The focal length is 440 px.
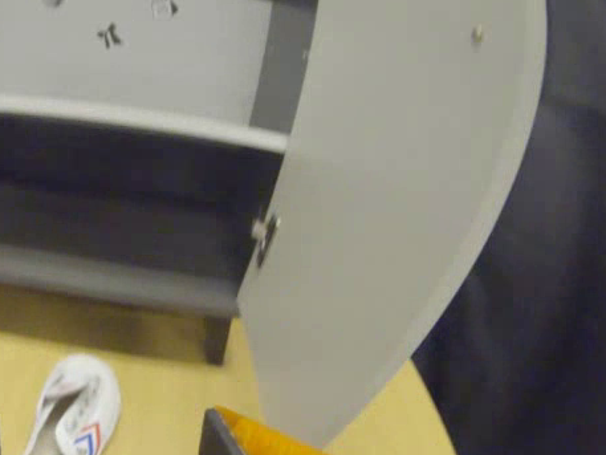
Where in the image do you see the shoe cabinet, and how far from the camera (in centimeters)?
(89, 151), 60.5 centimeters

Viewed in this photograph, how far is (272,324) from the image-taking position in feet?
1.270

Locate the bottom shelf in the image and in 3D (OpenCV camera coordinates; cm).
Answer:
(62,271), at (-26.3, 5.5, 41.2)

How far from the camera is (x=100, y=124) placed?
35.4 centimetres

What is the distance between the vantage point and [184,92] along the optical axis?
0.611 m

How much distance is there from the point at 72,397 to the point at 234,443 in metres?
0.313

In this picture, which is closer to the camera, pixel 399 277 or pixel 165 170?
pixel 399 277

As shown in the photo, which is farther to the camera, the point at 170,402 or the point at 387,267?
the point at 170,402

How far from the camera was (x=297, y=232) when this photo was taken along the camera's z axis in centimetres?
38.2

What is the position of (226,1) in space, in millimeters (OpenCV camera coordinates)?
(-72, -386, 566)

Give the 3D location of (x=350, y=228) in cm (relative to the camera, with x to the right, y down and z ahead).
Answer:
(3.6, 0.1, 30.9)

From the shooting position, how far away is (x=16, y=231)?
0.448m

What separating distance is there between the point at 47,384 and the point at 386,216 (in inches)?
14.85

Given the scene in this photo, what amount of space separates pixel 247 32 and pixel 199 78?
0.383 ft

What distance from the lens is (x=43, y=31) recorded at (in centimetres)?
49.4

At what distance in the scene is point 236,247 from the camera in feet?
1.967

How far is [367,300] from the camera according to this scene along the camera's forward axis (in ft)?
0.894

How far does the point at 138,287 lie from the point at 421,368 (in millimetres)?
1051

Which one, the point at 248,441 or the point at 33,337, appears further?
the point at 33,337
